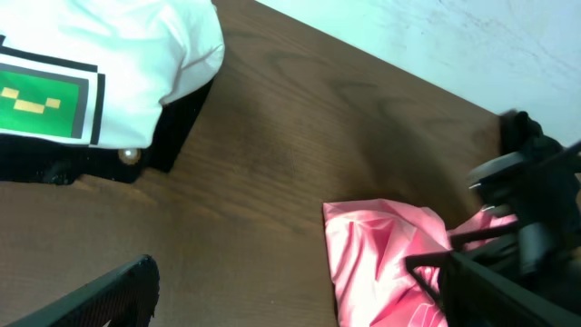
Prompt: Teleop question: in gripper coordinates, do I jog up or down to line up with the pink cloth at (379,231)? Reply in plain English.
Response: In the gripper frame, the vertical direction toward the pink cloth at (379,231) is down.

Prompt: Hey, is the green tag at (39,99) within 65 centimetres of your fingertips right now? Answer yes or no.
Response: Yes

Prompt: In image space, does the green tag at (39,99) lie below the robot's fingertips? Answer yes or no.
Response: No.

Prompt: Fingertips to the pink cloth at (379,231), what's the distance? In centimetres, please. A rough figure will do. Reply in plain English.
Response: My estimate: 31 centimetres.

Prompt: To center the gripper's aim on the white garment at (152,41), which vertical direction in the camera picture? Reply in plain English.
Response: The answer is up.

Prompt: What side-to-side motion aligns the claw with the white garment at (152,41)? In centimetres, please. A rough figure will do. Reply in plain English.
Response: For the white garment at (152,41): 13 centimetres to the left.

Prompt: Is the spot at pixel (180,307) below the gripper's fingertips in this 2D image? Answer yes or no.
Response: Yes.

